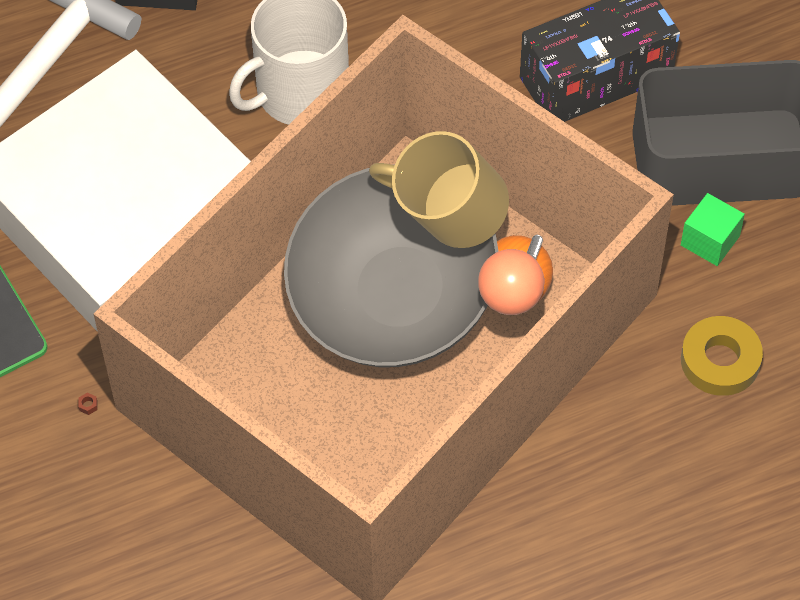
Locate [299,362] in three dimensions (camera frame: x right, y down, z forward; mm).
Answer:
(-90, 56, 2129)

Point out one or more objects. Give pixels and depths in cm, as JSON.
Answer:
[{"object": "block", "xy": [712, 229], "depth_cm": 215.3}]

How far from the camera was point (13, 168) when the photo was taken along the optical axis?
7.075ft

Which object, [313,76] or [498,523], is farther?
[313,76]

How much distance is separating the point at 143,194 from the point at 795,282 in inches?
23.60

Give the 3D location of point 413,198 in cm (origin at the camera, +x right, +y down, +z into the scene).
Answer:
(1.2, -8.9, 208.1)

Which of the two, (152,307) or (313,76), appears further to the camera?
(313,76)

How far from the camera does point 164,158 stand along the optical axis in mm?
2161

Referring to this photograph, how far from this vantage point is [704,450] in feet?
6.84

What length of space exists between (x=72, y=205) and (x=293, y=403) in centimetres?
26.9

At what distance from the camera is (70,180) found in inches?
84.62

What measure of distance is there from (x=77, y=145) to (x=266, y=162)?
22.4cm

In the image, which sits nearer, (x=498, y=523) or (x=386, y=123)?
(x=498, y=523)

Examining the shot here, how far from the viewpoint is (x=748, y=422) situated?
209.8cm

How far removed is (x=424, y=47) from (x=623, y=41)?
0.22 metres

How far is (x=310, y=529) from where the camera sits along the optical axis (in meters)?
1.98

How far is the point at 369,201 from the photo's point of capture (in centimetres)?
215.1

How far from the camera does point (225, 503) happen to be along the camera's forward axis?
6.765 feet
